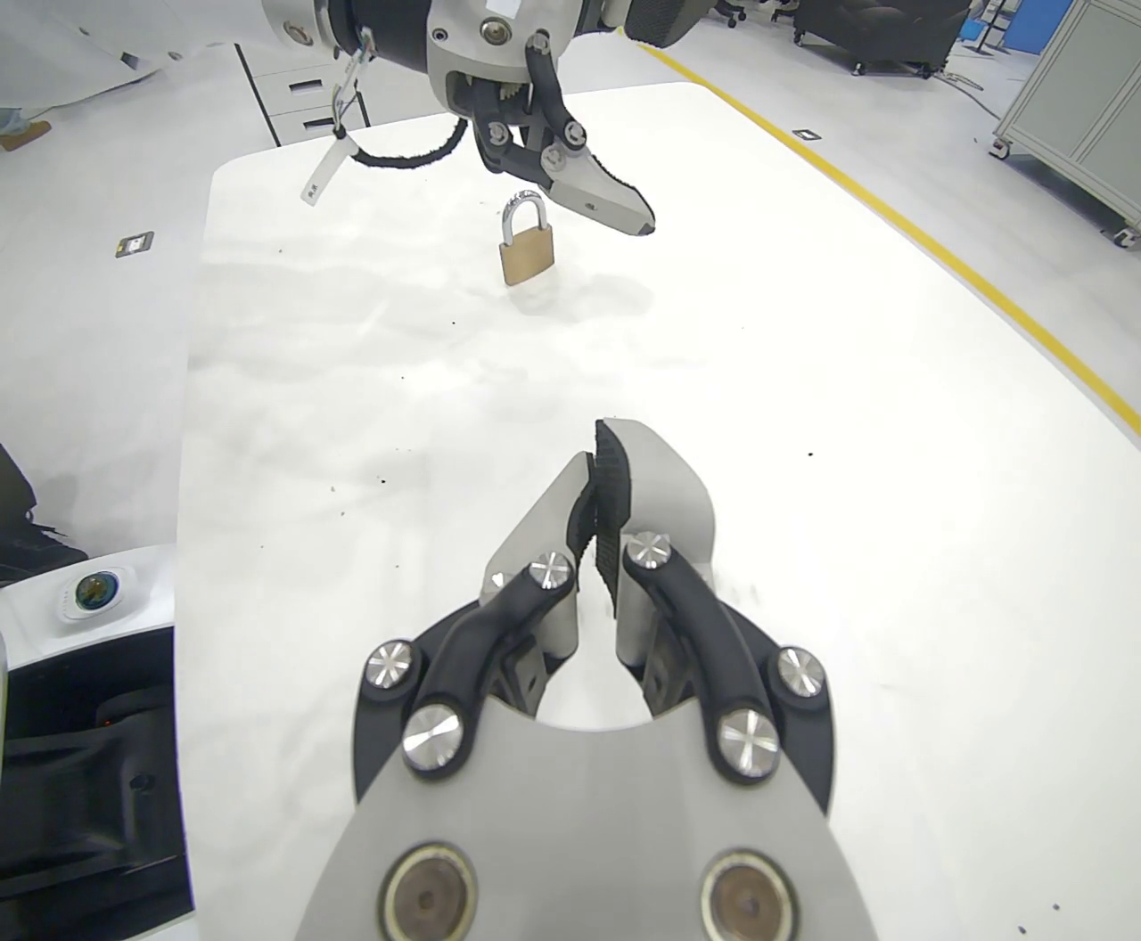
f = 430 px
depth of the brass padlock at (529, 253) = 0.33 m
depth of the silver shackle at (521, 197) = 0.29 m
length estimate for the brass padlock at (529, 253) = 0.06 m
